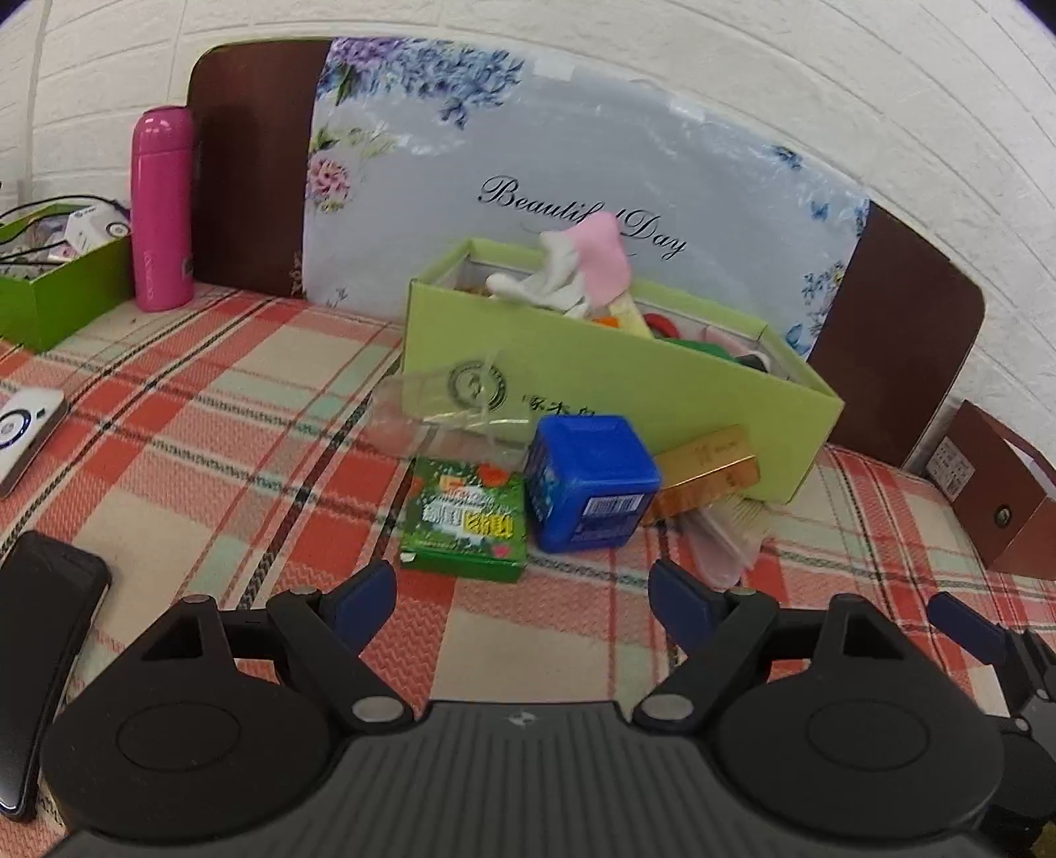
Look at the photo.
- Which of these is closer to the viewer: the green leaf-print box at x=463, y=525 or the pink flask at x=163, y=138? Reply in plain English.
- Between the pink flask at x=163, y=138 and the green leaf-print box at x=463, y=525, the nearer to the camera turns out to be the green leaf-print box.
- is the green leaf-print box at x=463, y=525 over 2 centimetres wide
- Yes.
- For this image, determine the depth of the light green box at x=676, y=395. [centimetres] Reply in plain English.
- In this image, the depth of the light green box at x=676, y=395 is roughly 27.4 centimetres.
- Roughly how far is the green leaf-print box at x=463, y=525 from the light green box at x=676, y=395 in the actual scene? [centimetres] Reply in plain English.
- Measured point to point, the green leaf-print box at x=463, y=525 and the light green box at x=676, y=395 are 14.2 centimetres apart.
